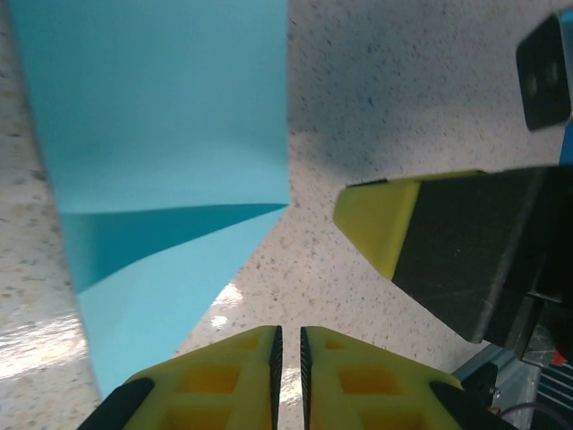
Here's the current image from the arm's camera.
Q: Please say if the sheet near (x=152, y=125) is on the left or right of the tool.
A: Left, no doubt.
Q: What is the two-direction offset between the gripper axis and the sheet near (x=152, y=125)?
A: Go 6.2 centimeters left and 3.8 centimeters up.
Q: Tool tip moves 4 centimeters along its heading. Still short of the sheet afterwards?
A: yes
